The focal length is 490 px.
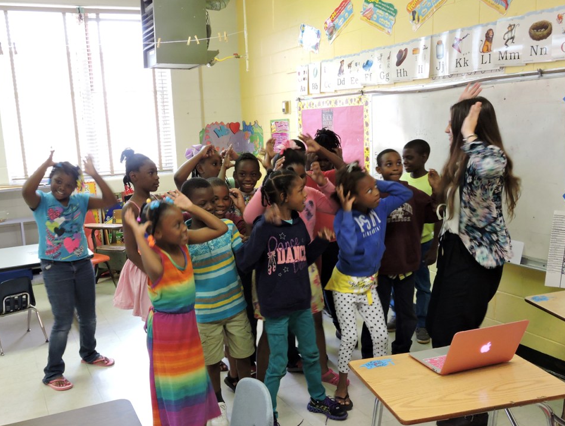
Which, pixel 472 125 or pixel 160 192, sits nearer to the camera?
pixel 472 125

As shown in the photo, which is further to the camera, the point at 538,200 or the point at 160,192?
the point at 160,192

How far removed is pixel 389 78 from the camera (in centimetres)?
382

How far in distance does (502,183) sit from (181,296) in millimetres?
1404

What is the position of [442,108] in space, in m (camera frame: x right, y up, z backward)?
(1.11, 0.72, -3.38)

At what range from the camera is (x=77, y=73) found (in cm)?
561

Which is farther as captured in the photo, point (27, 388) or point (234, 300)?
point (27, 388)

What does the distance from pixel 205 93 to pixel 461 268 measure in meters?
4.64

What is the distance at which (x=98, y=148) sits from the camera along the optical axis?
19.1 feet

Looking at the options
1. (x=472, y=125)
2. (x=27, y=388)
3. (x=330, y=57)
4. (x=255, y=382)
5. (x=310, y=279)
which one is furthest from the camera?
(x=330, y=57)

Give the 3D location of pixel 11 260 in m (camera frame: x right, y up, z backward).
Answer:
(-2.07, -0.36, -3.72)

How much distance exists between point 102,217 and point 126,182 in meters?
3.02

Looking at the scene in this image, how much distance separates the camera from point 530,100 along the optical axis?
9.17 feet

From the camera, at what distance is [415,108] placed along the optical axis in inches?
142

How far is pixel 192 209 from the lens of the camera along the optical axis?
6.50ft

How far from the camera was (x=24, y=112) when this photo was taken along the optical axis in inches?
213

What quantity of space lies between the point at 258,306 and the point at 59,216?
1392mm

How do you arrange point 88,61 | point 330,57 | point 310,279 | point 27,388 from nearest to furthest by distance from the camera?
point 310,279 < point 27,388 < point 330,57 < point 88,61

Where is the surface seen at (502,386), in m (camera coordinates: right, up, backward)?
(0.66, -0.52, -1.46)

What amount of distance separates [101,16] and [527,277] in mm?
5199

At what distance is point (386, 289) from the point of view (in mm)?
2632

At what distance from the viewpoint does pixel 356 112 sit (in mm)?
4224

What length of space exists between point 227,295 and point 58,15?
472 cm
